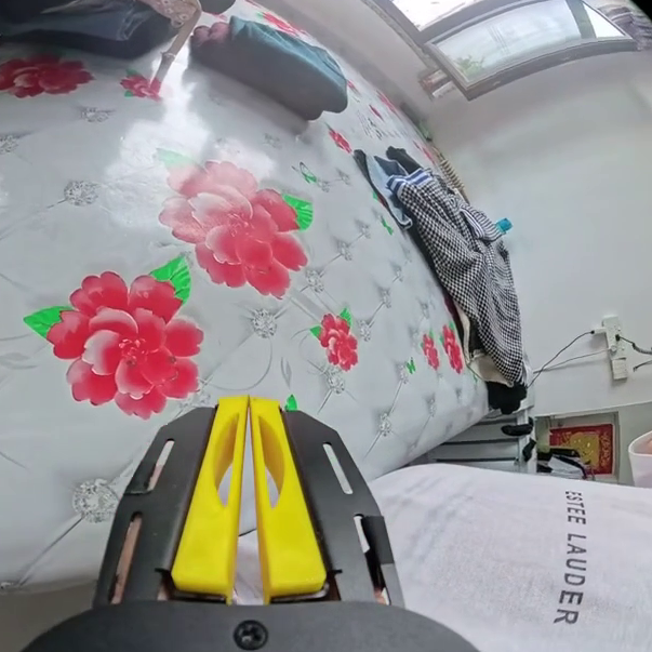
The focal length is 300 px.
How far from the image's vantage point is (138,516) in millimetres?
56

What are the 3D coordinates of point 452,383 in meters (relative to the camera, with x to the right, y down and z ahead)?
(0.324, 0.129, 0.742)

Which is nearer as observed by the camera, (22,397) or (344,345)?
(22,397)

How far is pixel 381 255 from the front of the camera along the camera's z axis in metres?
0.638

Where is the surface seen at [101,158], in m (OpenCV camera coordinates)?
(-0.229, -0.204, 0.257)

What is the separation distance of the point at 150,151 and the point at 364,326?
0.391 meters

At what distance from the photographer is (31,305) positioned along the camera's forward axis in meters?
0.171

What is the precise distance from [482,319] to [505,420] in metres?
1.020

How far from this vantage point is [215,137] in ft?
1.315

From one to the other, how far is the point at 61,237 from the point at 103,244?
0.042 metres

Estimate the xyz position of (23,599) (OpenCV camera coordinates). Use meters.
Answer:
(-0.232, 0.205, 0.085)

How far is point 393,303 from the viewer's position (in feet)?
1.988

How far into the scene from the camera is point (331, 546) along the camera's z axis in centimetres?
6.0

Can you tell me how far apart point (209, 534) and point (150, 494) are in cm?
2.0

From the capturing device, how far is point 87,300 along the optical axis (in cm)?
20.9

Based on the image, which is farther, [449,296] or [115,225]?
[449,296]

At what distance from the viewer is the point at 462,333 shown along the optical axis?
92.2 centimetres

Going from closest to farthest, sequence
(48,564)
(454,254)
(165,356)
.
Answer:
1. (48,564)
2. (165,356)
3. (454,254)

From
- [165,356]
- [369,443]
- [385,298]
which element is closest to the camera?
[165,356]

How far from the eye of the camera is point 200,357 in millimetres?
272

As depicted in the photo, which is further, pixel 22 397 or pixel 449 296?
pixel 449 296

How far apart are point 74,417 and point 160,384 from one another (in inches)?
3.17

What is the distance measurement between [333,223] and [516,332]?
2.734 ft
